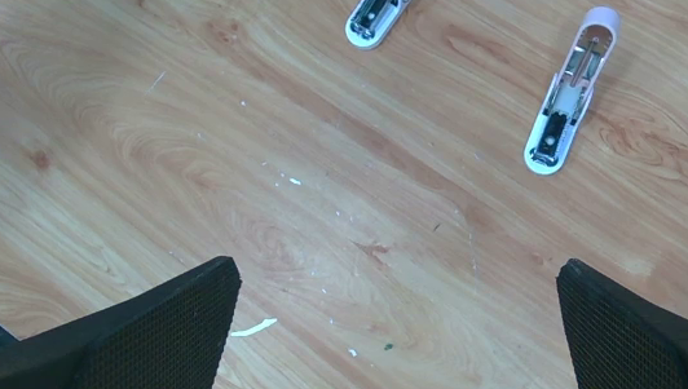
The camera's distance to the point at [473, 346] comes out to 366 mm.
Of the point at [265, 89] and the point at [574, 107], the camera is closer to the point at [574, 107].
The estimated depth of the point at [157, 385] from the camera is 111 mm.
The point at [389, 310] has a depth from the camera of 381 mm.
Along the camera's viewing axis, the point at [343, 79] is 404 mm out.
